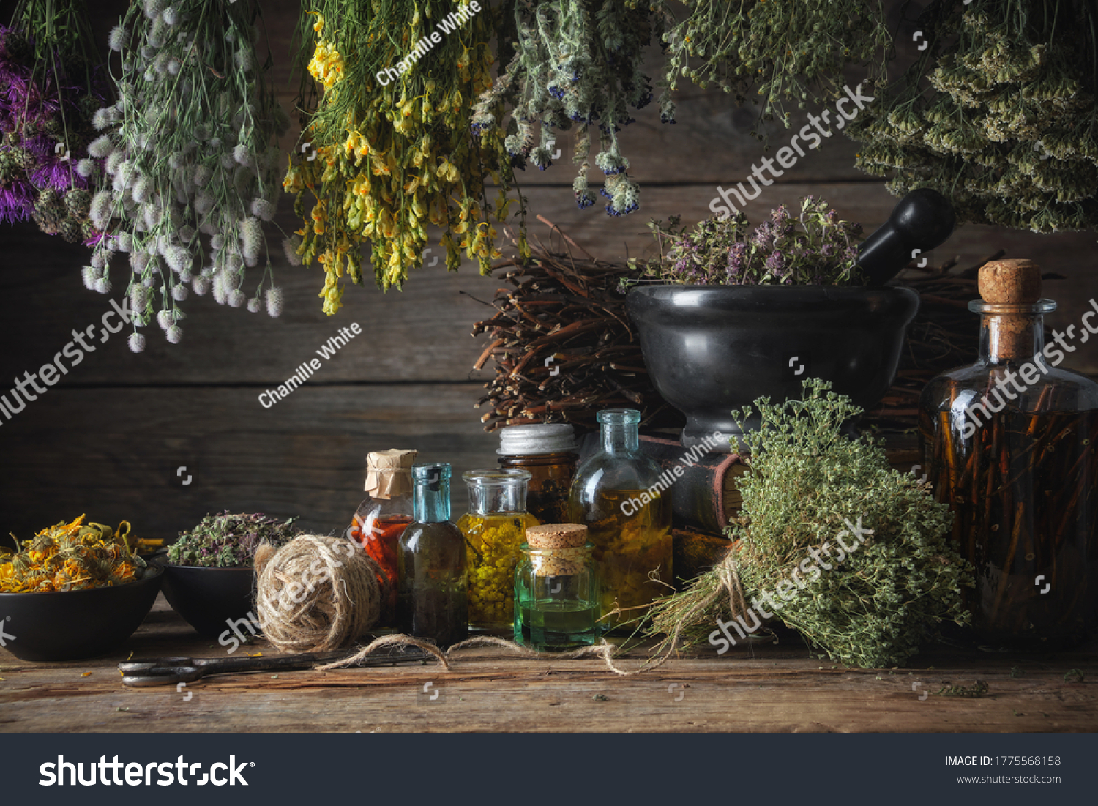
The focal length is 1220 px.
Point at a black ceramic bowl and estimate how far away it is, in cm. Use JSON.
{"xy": [766, 345], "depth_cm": 69.7}
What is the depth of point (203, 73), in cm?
75.5
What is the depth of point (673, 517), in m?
0.74
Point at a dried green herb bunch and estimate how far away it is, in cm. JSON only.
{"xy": [812, 542], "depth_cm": 66.1}
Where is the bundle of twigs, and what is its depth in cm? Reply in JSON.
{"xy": [605, 357], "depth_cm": 80.7}
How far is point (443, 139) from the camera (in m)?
0.76
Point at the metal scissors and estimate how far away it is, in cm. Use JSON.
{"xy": [244, 665], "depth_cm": 68.1}
